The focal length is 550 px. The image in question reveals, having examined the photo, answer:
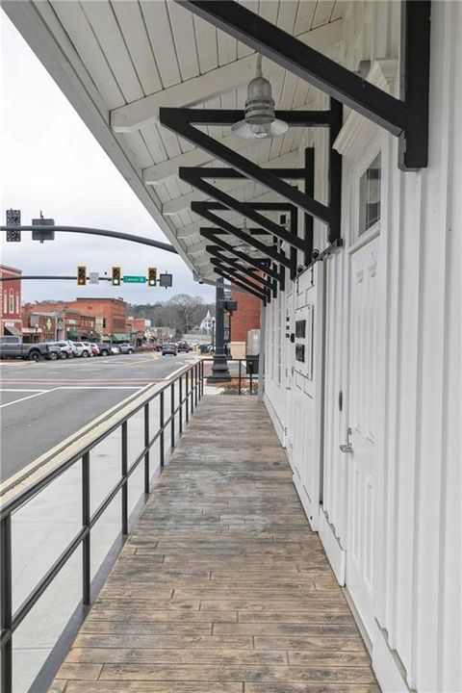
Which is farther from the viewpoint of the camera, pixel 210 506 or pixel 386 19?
pixel 210 506

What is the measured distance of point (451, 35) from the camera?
172cm

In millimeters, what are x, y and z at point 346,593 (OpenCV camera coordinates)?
(686, 1472, 3291)

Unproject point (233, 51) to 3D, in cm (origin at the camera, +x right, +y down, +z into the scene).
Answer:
(2, -189, 354)

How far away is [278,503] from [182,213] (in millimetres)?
4128

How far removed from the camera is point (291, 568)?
370 centimetres

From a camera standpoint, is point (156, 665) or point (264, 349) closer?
point (156, 665)

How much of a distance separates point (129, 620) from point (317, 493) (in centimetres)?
172

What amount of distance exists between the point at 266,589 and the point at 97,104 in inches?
126

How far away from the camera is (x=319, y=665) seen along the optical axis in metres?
2.62

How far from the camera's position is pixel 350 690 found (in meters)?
2.43

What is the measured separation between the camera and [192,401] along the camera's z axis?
1134cm

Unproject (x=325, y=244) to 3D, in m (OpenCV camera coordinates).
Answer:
(0.71, -0.76, 4.15)

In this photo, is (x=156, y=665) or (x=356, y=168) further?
(x=356, y=168)

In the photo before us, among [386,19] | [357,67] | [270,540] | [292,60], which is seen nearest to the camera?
[292,60]

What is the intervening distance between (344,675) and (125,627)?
1.15 m

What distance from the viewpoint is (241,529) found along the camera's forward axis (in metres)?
4.43

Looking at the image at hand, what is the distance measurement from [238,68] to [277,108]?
142cm

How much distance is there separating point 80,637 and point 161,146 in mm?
3765

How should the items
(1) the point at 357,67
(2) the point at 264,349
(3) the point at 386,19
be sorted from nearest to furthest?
1. (3) the point at 386,19
2. (1) the point at 357,67
3. (2) the point at 264,349

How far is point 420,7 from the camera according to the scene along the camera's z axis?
1871mm

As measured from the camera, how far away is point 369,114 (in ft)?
6.38

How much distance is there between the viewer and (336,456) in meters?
3.66
